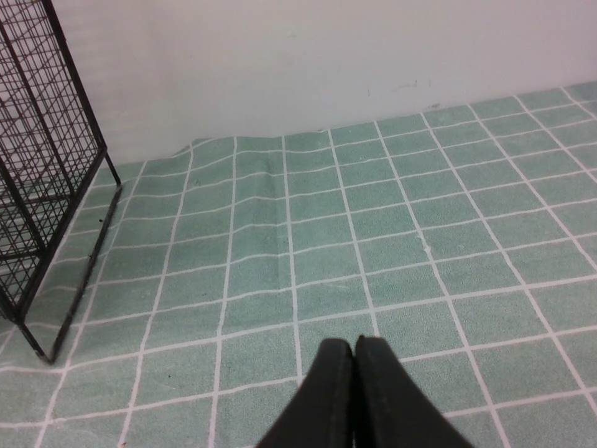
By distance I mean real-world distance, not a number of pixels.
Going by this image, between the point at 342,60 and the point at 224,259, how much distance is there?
25.1cm

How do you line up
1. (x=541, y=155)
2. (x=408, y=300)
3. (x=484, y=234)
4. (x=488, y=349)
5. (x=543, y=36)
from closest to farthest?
(x=488, y=349), (x=408, y=300), (x=484, y=234), (x=541, y=155), (x=543, y=36)

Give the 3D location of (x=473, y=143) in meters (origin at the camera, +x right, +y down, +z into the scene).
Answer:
(0.167, -0.077, 0.531)

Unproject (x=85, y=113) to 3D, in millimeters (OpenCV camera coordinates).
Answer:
(-188, -98, 518)

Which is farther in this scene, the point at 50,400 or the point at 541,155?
the point at 541,155

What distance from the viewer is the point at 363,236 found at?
1.408 ft

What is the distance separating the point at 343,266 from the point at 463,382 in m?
0.128

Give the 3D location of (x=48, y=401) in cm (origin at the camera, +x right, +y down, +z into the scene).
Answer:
(-14.8, 10.5, 34.4)

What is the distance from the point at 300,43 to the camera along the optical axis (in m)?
0.548

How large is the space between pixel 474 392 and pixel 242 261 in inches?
7.78

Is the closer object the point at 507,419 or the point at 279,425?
the point at 279,425

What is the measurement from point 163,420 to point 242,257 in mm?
144

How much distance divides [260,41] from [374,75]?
119 millimetres

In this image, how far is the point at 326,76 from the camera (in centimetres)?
56.9

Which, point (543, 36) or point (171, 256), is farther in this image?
point (543, 36)

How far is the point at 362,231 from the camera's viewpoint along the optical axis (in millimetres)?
436

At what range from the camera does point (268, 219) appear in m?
0.467

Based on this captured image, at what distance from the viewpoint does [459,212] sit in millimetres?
439

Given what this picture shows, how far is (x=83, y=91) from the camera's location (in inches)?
20.23

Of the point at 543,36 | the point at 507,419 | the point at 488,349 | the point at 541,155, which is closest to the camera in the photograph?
the point at 507,419

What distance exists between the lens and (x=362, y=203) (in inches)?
18.48

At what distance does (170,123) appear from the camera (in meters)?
0.580

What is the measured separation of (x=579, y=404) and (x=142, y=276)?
12.05 inches
